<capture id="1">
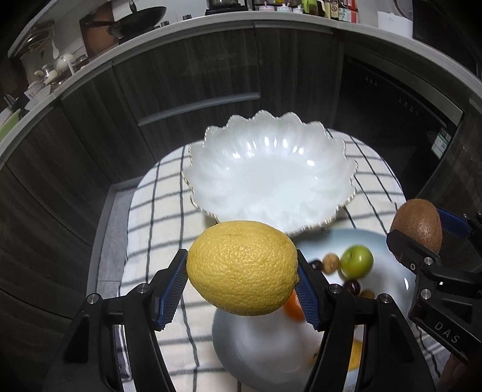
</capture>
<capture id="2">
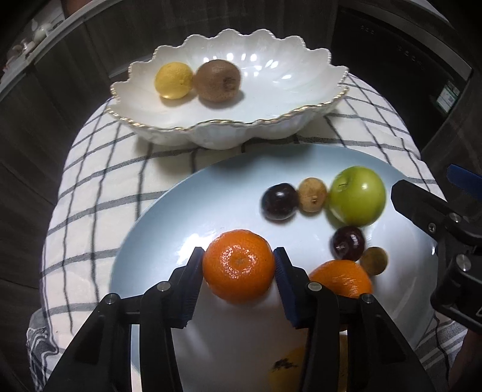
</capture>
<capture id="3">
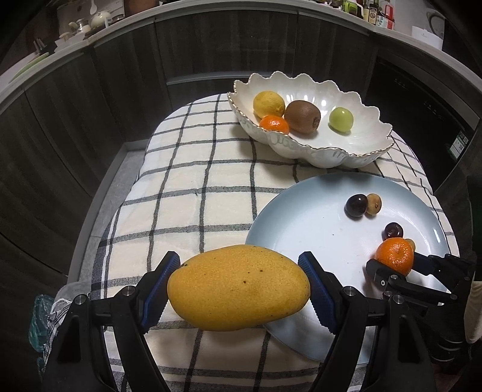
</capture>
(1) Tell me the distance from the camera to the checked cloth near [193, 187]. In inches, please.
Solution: 9.2
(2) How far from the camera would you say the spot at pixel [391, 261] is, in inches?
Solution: 5.0
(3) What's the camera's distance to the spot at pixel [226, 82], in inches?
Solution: 28.6
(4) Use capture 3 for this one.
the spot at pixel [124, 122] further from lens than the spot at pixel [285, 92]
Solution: Yes
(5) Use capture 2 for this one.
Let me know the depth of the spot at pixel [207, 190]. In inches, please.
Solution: 5.8
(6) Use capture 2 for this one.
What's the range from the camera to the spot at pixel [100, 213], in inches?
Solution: 6.4
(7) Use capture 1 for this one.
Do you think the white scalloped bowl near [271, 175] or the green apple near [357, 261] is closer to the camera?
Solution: green apple
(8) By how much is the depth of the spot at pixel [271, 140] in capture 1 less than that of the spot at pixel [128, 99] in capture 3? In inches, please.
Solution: 14.1
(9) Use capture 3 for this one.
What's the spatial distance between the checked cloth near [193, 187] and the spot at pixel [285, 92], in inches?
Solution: 11.7
